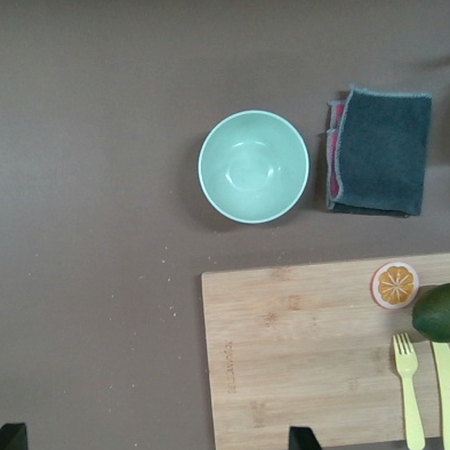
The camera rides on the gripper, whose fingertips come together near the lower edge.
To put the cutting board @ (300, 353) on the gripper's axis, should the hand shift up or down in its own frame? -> Go down.
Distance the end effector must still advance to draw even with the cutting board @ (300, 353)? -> Approximately 374 mm.
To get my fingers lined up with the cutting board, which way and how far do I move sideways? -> Roughly 150 mm right.
